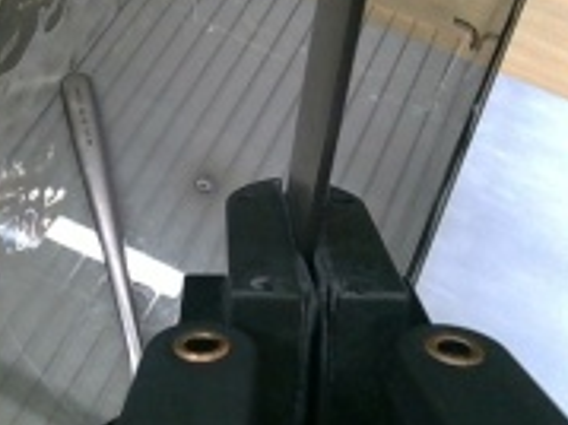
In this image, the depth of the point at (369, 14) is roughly 312 mm.
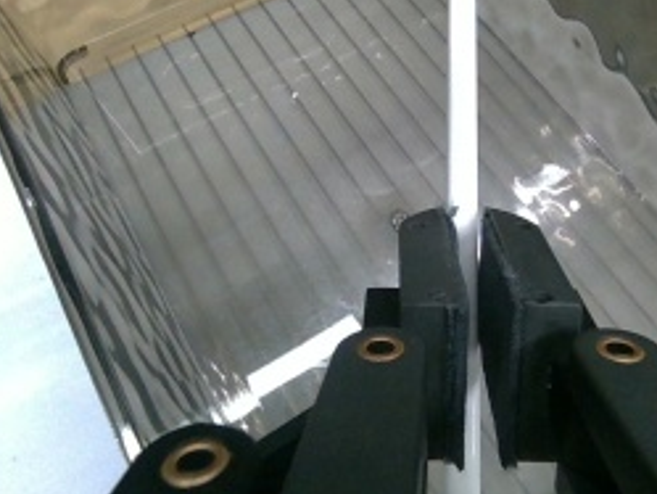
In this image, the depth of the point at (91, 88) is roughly 223 mm.
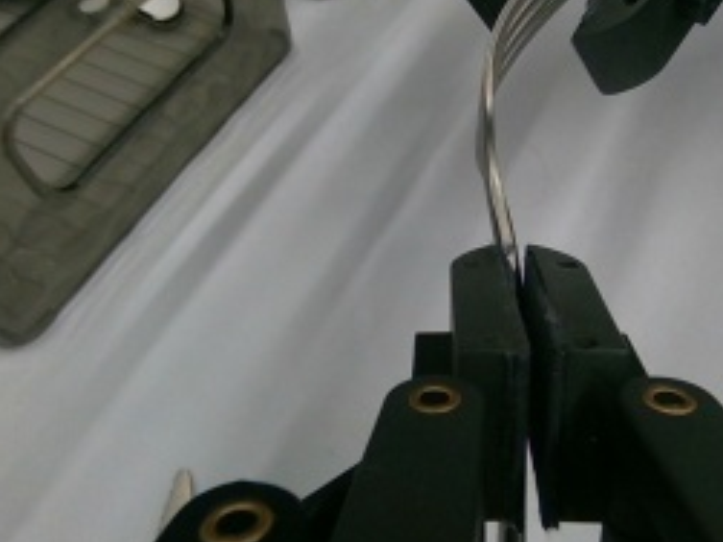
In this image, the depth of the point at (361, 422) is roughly 177 mm.
